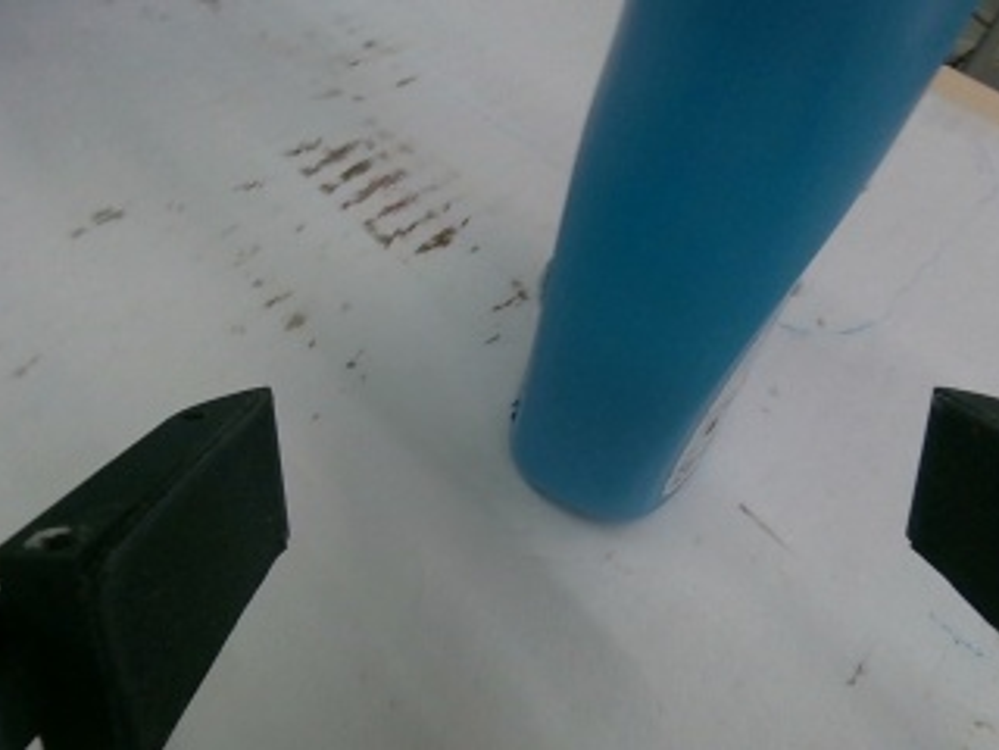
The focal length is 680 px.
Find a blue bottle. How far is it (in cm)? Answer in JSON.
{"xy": [757, 98], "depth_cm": 8.7}
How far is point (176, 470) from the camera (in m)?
0.072
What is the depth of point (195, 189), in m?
0.224
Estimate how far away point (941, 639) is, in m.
0.164
